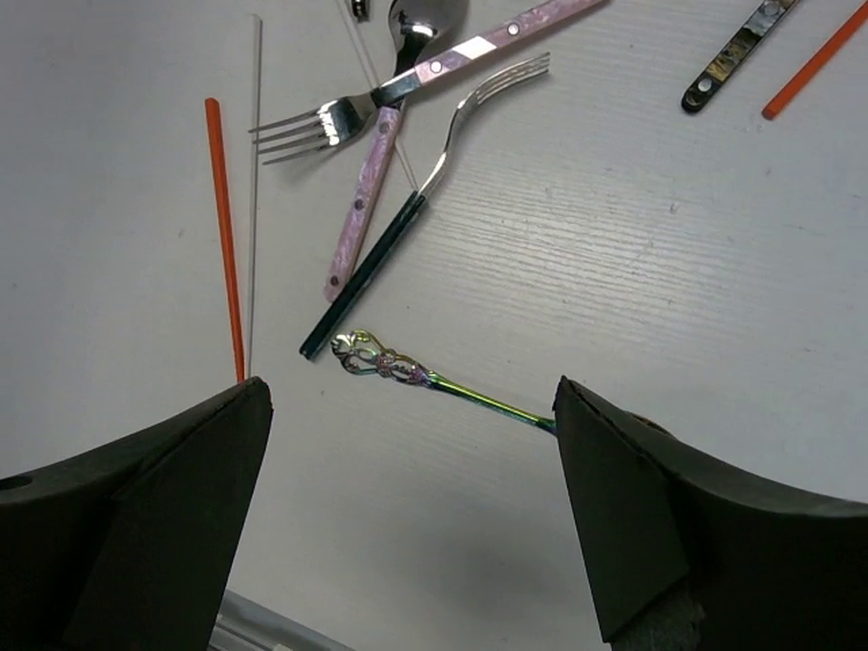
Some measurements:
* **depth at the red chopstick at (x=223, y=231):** 33.3 cm.
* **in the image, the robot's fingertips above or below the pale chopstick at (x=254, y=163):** Below.
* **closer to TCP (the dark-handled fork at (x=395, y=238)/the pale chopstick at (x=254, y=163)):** The dark-handled fork.
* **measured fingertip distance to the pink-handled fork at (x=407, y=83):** 21.9 cm.
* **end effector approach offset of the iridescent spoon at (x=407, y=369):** 9.3 cm.
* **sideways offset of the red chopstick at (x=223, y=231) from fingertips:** Left: 12.8 cm.
